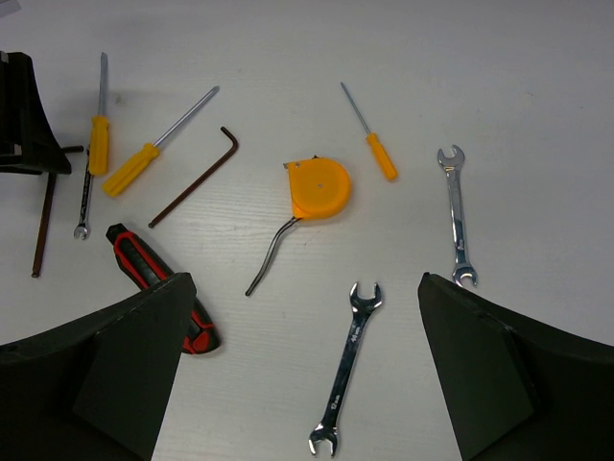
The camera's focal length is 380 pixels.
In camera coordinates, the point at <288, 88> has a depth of 40cm.
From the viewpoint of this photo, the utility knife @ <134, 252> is 35cm away.
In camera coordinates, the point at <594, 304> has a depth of 31cm.
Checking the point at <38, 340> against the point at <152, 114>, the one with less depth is the point at <38, 340>.
